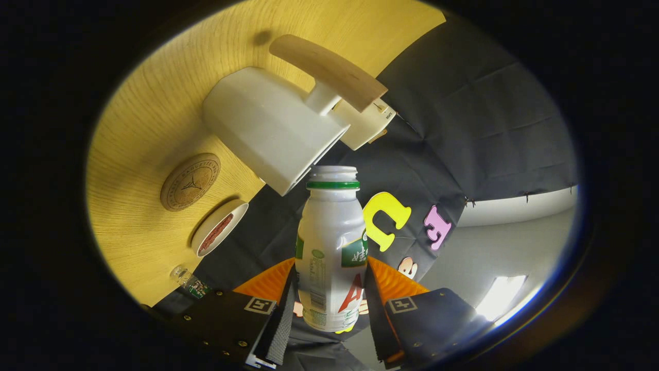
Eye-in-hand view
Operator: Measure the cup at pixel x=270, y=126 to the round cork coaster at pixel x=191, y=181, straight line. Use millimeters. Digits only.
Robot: 145
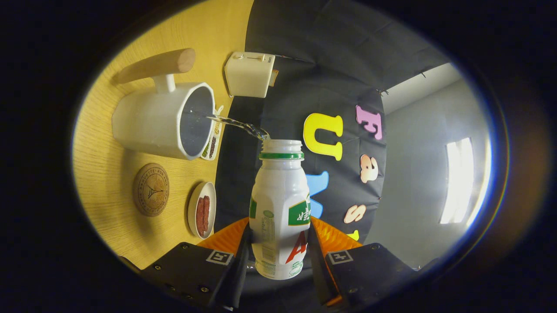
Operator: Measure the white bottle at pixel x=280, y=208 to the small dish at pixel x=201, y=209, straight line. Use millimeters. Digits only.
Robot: 344
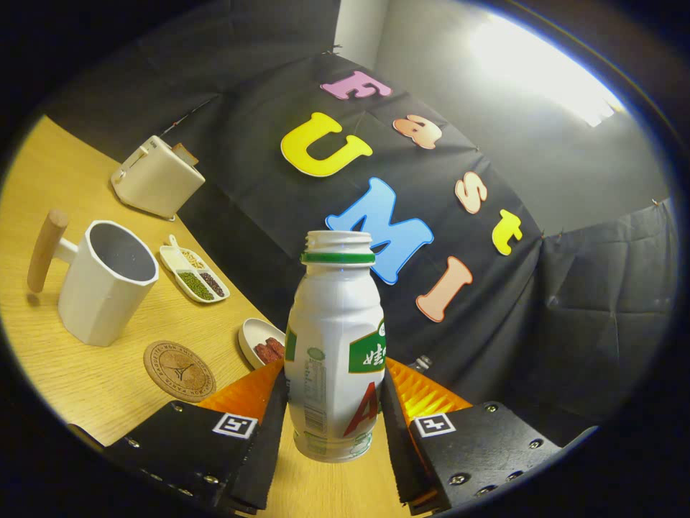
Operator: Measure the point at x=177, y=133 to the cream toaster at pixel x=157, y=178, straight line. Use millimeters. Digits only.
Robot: 739
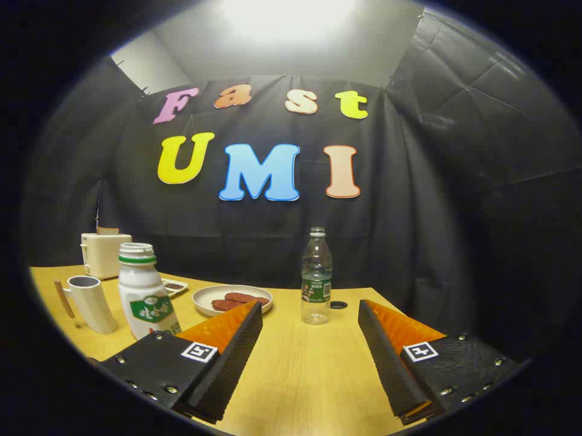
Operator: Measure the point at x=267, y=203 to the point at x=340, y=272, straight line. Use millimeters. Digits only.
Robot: 461
